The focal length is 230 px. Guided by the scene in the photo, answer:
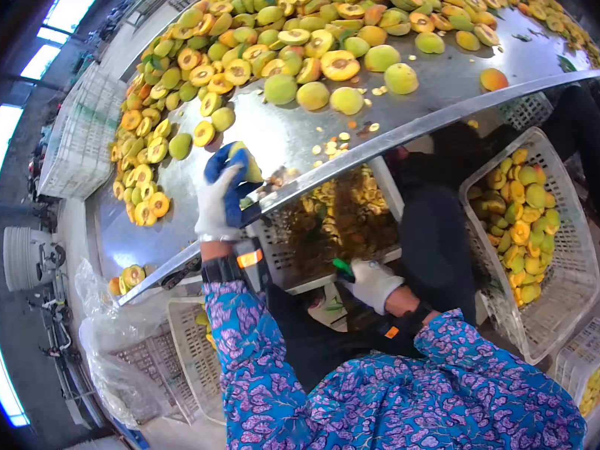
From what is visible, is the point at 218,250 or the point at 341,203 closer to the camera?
the point at 218,250

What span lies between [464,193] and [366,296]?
0.297 meters

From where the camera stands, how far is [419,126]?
0.269m

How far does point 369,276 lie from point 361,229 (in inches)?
11.33

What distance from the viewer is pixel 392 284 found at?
0.339m

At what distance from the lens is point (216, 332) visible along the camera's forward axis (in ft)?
0.867

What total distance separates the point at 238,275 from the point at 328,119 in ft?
0.947

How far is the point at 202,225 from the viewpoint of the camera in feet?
0.968

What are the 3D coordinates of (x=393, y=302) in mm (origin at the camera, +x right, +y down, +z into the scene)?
(143, 118, 318)

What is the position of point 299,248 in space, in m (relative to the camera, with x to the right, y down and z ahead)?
(-0.001, 0.072, 0.711)

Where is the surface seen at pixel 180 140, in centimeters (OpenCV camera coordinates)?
(-28.7, -20.3, 47.1)

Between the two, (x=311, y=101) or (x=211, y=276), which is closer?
(x=211, y=276)

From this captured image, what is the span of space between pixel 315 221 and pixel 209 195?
1.493 feet

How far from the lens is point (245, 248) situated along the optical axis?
11.21 inches

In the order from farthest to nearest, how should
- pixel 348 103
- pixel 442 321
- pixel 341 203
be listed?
pixel 341 203 → pixel 348 103 → pixel 442 321

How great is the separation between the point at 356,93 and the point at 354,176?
38.7 cm

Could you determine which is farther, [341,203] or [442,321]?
[341,203]

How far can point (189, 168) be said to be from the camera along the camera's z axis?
1.584 feet

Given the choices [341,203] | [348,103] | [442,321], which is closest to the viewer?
[442,321]

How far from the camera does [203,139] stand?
44.0 centimetres

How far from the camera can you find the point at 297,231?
729 millimetres

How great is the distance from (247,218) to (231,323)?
0.163 m

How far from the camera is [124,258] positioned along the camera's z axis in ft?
1.938
